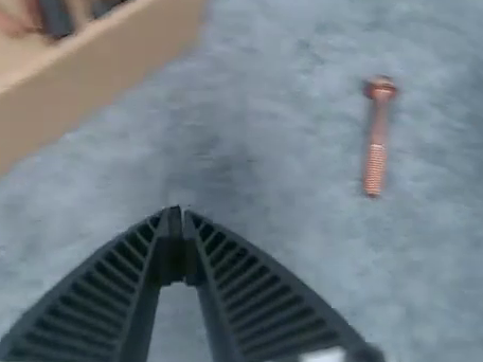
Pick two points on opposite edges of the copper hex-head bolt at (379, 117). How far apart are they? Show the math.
Actual size: about 7.3 cm
Edge pixels: (379, 194), (380, 75)
Size in pixels = sqrt((380 - 379)^2 + (194 - 75)^2) = 119 px
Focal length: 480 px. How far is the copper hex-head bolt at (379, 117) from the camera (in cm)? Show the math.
Distance from the camera = focal length * actual size / size in pixels = 480 * 7.3 / 119 = 29.4 cm
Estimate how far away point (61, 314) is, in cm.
8.7
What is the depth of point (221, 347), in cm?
8.7
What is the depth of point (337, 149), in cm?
28.8
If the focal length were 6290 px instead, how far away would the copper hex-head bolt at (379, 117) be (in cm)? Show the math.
Distance from the camera = focal length * actual size / size in pixels = 6290 * 7.3 / 119 = 385.9 cm
